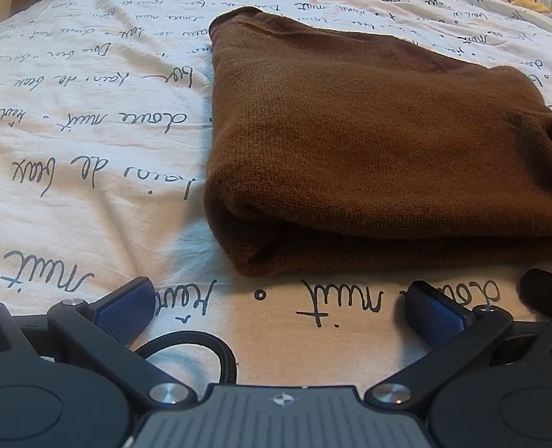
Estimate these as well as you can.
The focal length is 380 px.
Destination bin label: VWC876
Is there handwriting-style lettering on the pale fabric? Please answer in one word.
Yes
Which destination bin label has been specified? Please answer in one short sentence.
The specified destination bin label is VWC876.
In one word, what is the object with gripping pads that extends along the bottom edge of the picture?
Gripper
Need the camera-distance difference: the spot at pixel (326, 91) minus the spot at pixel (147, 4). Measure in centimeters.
Around -27.1 cm
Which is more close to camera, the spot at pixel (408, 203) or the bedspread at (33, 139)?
The spot at pixel (408, 203)
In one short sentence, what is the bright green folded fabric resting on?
The folded fabric is brown rather than bright green, and it rests on a pale fabric printed with lettering.
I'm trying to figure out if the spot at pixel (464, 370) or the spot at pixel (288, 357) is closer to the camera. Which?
The spot at pixel (464, 370)
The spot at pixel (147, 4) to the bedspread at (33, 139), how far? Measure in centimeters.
Around 35.0 cm
